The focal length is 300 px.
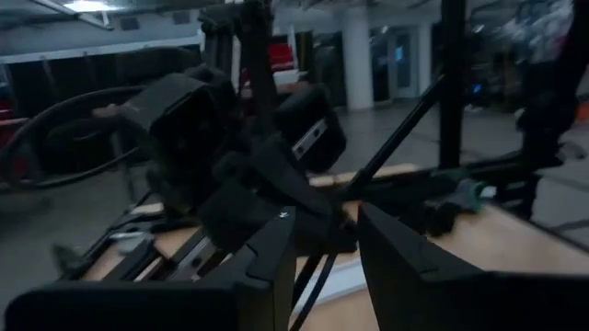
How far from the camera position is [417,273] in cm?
6.0

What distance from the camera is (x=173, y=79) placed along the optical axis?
0.578ft

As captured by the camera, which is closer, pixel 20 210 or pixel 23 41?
pixel 20 210

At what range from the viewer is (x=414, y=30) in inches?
189.08

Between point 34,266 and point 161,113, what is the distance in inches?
101.41

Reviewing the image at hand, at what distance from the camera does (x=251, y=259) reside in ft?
0.22

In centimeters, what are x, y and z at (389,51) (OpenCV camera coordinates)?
(152.0, -190.6, 482.9)

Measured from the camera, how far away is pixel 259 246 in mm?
72

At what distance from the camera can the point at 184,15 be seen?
434.1cm

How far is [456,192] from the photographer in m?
0.56

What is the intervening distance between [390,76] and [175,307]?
5355 mm

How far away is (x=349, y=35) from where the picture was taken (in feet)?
15.46

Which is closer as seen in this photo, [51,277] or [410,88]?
[51,277]

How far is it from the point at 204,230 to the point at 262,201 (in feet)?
0.12

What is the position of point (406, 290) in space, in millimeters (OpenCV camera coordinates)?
(24, 27, 65)

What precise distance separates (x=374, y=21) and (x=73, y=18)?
439.2 cm

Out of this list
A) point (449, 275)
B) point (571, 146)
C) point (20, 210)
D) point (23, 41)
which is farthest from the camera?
point (23, 41)

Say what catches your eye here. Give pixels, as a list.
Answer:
- strap (322, 277)
